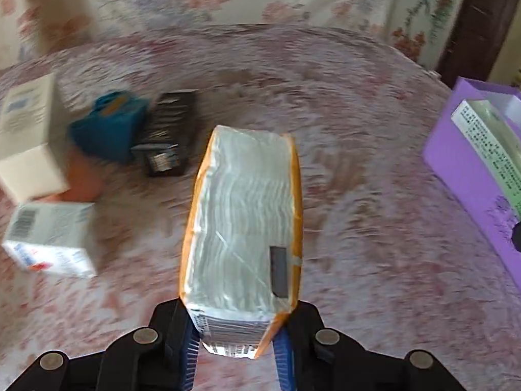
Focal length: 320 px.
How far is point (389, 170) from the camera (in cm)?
31.6
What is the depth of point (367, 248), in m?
0.24
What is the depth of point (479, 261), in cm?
24.1
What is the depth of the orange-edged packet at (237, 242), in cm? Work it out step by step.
True size ≈ 2.5 cm
Endpoints: (184, 236), (301, 250)
Size in pixels = √((301 − 184)² + (250 − 236)²) = 118 px
Depth = focal length × true size / size in pixels = 320 × 2.5 / 118 = 6.8 cm
